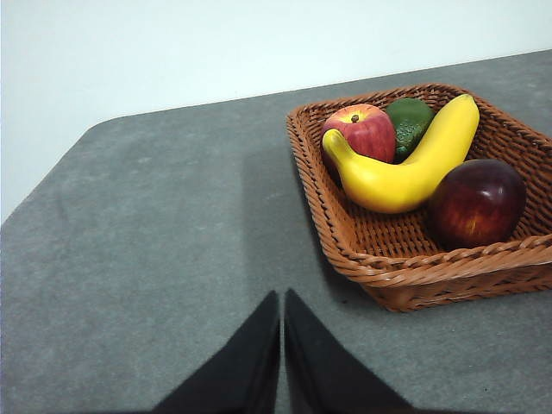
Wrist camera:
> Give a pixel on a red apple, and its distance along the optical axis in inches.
(361, 131), 13.3 inches
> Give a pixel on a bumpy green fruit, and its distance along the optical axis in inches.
(410, 121), 15.0 inches
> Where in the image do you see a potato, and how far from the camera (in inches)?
No potato visible.
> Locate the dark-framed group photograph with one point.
Dark-framed group photograph not found.
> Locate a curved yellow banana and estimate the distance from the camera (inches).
(405, 168), 12.2 inches
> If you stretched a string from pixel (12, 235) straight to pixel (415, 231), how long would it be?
15.6 inches.
